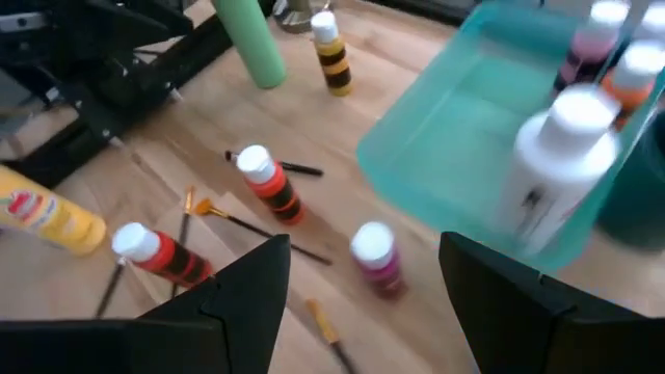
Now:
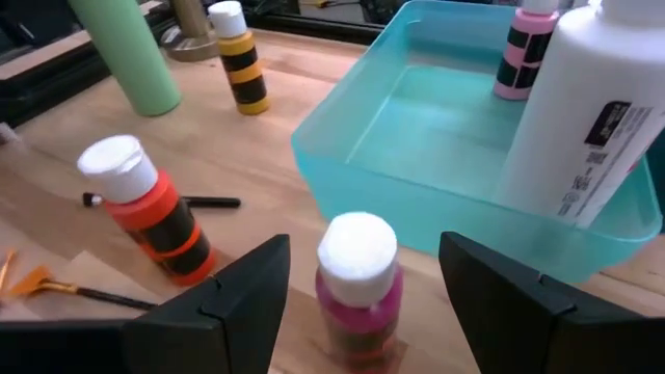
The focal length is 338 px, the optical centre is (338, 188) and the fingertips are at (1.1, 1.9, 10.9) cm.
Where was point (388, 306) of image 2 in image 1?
[388, 271]
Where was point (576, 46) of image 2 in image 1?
[520, 155]
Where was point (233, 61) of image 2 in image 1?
[326, 59]
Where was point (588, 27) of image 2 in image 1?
[528, 144]
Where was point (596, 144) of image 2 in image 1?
[533, 203]
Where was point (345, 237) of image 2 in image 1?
[365, 239]
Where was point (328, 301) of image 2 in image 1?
[358, 264]
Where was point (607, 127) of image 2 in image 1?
[537, 196]
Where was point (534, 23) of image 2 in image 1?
[587, 51]
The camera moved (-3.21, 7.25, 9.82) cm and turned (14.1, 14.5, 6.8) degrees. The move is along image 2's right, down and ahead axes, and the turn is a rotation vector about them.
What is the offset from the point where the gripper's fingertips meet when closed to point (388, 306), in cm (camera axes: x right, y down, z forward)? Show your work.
Same point in image 1: (388, 271)
Lens distortion: small
Corrected for the turn = (388, 271) rotated by (-14.1, -14.5, -6.8) degrees = (318, 364)
Shift in x = 318 - 388 = -70 px
Pixels from centre = 318 - 338 = -20 px
Depth = (focal length × move right - pixels from centre × move ahead) / shift = (338 × (-3.21) - (-20) × 9.82) / (-70) = (-1084.98 - (-196.4)) / (-70) = -888.58 / (-70) = 12.7 cm
Right of the camera = (x - centre x) × depth / focal length = (388 - 338) × 12.7 / 338 = 1.9 cm
Down from the camera = (y - centre y) × depth / focal length = (306 - 188) × 12.7 / 338 = 4.4 cm
Offset = (right, down, depth) - fingertips = (1.9, 4.4, 12.7) - (1.1, 1.9, 10.9) = (0.8, 2.5, 1.8) cm
Would closing now pinch that exact spot? no
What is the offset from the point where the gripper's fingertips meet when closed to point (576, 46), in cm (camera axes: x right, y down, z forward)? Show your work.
Same point in image 1: (520, 155)
Lens distortion: small
Corrected for the turn = (520, 155) rotated by (-14.1, -14.5, -6.8) degrees = (421, 223)
Shift in y = 223 - 46 = 177 px
Pixels from centre = 223 - 188 = 35 px
Depth = (focal length × move down - pixels from centre × move ahead) / shift = (338 × 7.25 - 35 × 9.82) / 177 = (2450.5 - 343.7) / 177 = 2106.8 / 177 = 11.9 cm
Right of the camera ≈ 8.5 cm
Down from the camera ≈ -5.1 cm
Offset = (right, down, depth) - fingertips = (8.5, -5.1, 11.9) - (1.1, 1.9, 10.9) = (7.4, -7.0, 1.0) cm
Would closing now pinch that exact spot? no
